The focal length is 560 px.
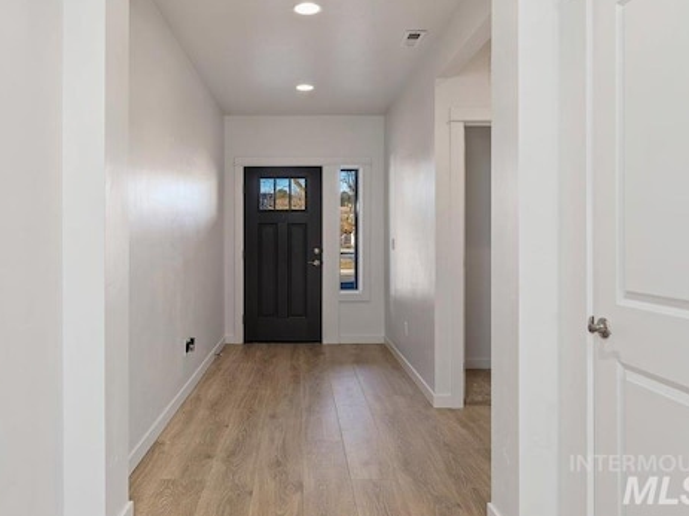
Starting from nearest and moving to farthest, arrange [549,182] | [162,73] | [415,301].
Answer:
[549,182], [162,73], [415,301]

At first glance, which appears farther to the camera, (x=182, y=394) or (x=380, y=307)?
(x=380, y=307)

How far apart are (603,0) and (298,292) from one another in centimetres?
490

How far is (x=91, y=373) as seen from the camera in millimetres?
1961

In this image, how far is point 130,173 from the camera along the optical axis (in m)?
2.77

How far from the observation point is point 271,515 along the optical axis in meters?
2.38

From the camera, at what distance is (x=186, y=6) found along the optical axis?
3.12m

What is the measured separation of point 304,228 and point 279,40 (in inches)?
112

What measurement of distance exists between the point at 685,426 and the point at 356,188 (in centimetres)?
514

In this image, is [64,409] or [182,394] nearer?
[64,409]

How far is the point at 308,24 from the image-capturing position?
3.45 meters

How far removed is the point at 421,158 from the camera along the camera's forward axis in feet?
14.5

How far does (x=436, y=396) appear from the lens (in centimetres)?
403

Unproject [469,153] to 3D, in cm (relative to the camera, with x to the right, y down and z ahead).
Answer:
(117, -99, 540)

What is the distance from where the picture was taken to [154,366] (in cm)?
318

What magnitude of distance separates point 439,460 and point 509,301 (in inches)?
50.1

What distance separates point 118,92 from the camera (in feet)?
6.82

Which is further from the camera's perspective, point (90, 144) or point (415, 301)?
point (415, 301)

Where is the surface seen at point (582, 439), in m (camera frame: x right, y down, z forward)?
(0.77, 0.59, 1.95)

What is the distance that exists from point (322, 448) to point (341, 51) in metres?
2.67

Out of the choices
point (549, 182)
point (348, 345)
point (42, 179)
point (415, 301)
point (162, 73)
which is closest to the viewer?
point (42, 179)

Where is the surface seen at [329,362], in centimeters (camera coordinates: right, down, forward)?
(-15, 99, 542)

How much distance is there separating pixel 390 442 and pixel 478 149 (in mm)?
3114
